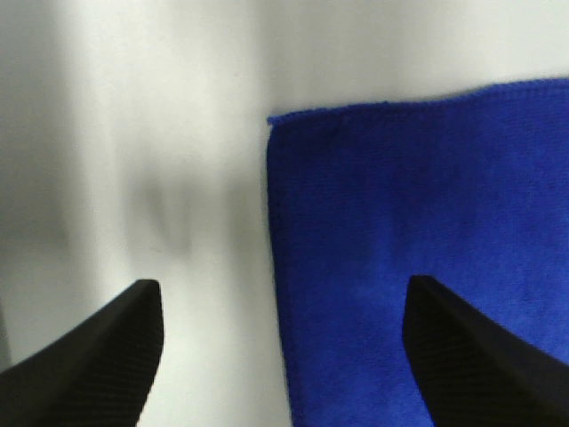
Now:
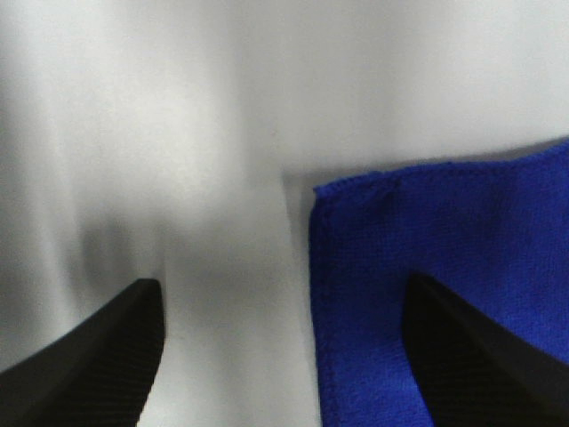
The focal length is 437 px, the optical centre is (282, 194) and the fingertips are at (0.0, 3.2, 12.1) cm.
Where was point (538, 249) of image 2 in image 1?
[466, 182]
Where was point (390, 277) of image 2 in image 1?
[338, 204]
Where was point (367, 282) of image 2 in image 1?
[317, 207]
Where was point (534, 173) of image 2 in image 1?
[460, 112]
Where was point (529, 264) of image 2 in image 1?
[458, 195]
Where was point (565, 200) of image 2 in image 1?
[490, 139]
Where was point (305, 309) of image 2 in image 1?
[265, 230]
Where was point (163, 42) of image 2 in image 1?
out of view
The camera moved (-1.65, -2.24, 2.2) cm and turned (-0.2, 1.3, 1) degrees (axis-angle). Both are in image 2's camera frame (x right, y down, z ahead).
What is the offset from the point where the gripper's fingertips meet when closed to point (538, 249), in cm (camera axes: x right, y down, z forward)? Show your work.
Same point in image 1: (466, 182)
Lens distortion: small
Without the rotation = (466, 182) rotated by (0.2, -1.3, -1) degrees = (454, 177)
Shift in x = 454 − 538 = -84 px
Pixels from centre = 454 − 282 = 172 px
Depth = (focal length × move right − pixels from centre × move ahead) / shift = (437 × (-1.65) − 172 × 2.2) / (-84) = (-721.05 − 378.4) / (-84) = -1099.45 / (-84) = 13.1 cm
Right of the camera = (x − centre x) × depth / focal length = (538 − 282) × 13.1 / 437 = 7.7 cm
Down from the camera = (y − centre y) × depth / focal length = (249 − 194) × 13.1 / 437 = 1.6 cm
Offset = (right, down, depth) − fingertips = (7.7, 1.6, 13.1) − (0.0, 3.2, 12.1) = (7.7, -1.6, 1.0) cm
Would closing now pinch that exact spot? no
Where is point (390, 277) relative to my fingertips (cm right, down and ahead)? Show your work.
Same point in image 1: (338, 204)
Lens distortion: small
Without the rotation = (338, 204) rotated by (0.2, -1.3, -1) degrees = (328, 202)
Shift in y = 202 − 277 = -75 px
Pixels from centre = 202 − 194 = 8 px
Depth = (focal length × move down − pixels from centre × move ahead) / shift = (437 × (-2.24) − 8 × 2.2) / (-75) = (-978.88 − 17.6) / (-75) = -996.48 / (-75) = 13.3 cm
Right of the camera = (x − centre x) × depth / focal length = (390 − 282) × 13.3 / 437 = 3.3 cm
Down from the camera = (y − centre y) × depth / focal length = (277 − 194) × 13.3 / 437 = 2.5 cm
Offset = (right, down, depth) − fingertips = (3.3, 2.5, 13.3) − (0.0, 3.2, 12.1) = (3.3, -0.7, 1.2) cm
Would closing now pinch that exact spot? maybe
